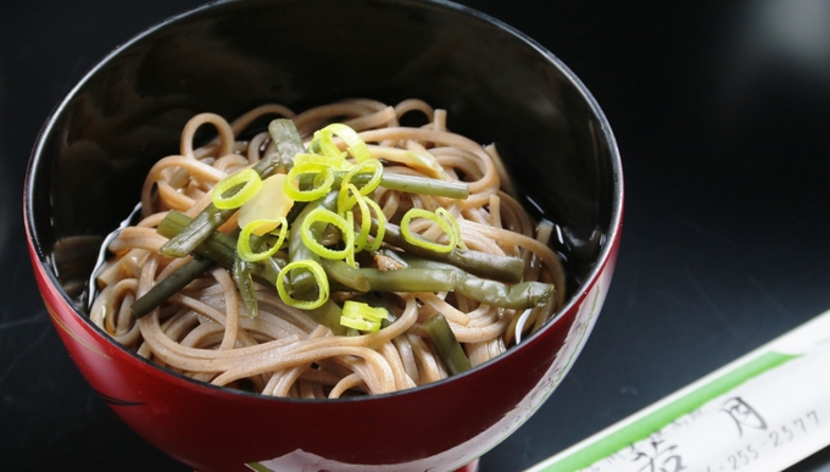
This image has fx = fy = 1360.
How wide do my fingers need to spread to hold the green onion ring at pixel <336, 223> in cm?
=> 1.2 centimeters
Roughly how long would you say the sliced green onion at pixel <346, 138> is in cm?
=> 1.2 centimeters
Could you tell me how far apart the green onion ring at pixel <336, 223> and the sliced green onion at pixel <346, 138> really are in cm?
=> 3.0 centimeters
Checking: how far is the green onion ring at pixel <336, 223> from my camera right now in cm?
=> 28.4 centimeters
